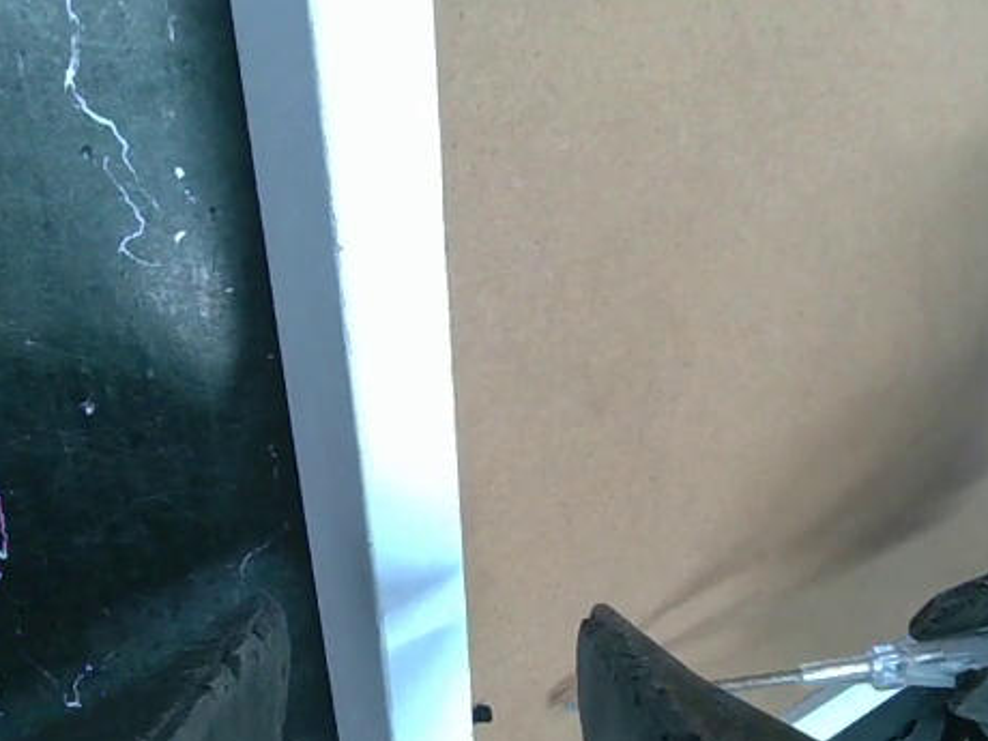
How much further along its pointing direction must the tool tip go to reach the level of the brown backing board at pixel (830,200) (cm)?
8.7 cm

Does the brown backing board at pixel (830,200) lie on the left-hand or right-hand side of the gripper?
right

